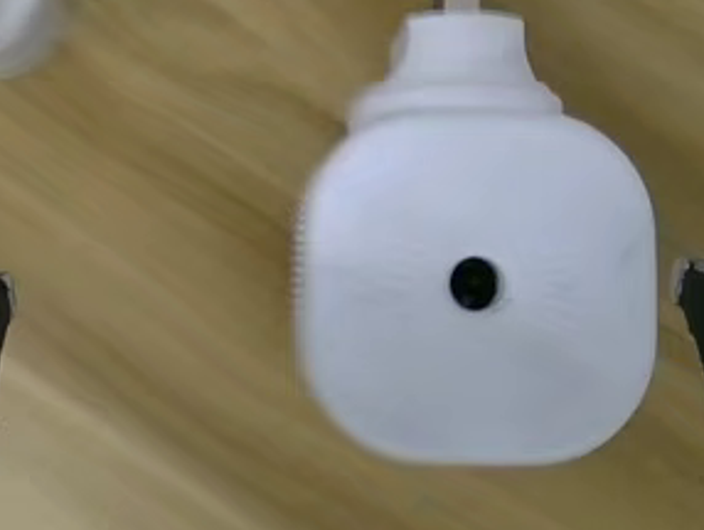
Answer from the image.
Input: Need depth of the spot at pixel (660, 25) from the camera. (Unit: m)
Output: 0.200 meters.
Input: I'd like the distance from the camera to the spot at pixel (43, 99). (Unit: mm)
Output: 187 millimeters.
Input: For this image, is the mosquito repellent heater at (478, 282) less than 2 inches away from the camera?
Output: No.
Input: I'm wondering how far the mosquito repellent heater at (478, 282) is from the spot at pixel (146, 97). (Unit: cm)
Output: 8.8 centimeters.
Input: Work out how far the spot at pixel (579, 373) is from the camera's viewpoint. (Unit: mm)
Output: 132 millimeters.
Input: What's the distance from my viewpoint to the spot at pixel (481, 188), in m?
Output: 0.131 meters.
